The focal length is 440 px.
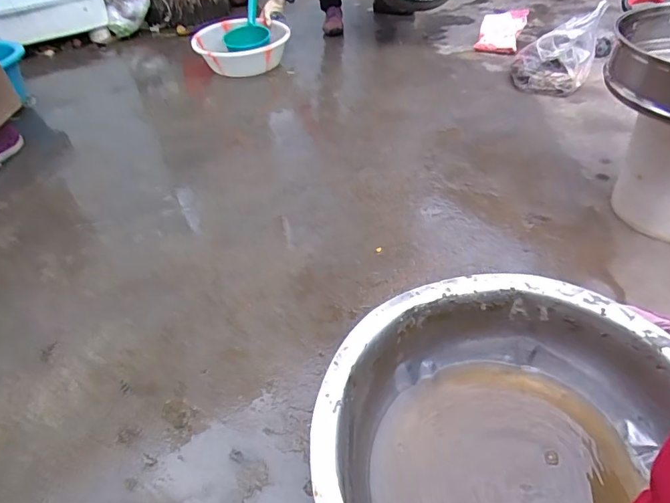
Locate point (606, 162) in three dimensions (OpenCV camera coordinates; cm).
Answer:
(63.5, -20.7, 100.0)

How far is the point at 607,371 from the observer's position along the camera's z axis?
551 millimetres

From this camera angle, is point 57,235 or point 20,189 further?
point 20,189

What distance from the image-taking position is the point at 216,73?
1.57 meters

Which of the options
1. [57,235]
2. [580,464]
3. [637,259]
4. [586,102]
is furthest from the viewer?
[586,102]

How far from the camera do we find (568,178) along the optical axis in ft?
3.19

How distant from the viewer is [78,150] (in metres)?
1.23

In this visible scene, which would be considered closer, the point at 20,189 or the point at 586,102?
the point at 20,189

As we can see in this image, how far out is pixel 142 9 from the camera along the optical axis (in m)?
1.84

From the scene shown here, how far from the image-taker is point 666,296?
71.4 cm

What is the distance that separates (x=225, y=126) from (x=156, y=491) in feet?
3.25

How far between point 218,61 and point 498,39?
39.70 inches

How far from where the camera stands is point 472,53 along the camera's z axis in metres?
1.60

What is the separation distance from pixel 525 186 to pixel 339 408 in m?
0.71

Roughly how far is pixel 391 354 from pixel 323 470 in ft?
0.60

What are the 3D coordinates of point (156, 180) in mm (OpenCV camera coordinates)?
(-454, -183, 1141)

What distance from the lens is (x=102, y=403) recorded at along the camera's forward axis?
0.66m

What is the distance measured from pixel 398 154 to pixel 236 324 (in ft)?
1.99

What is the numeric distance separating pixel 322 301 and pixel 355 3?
2007 mm

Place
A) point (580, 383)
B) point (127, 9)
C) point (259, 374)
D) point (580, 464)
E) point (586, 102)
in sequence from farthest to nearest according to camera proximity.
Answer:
1. point (127, 9)
2. point (586, 102)
3. point (259, 374)
4. point (580, 383)
5. point (580, 464)

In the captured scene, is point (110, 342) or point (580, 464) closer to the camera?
point (580, 464)

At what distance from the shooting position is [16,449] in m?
0.62

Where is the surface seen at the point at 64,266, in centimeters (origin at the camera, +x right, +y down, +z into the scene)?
(-53.3, 2.9, 89.3)
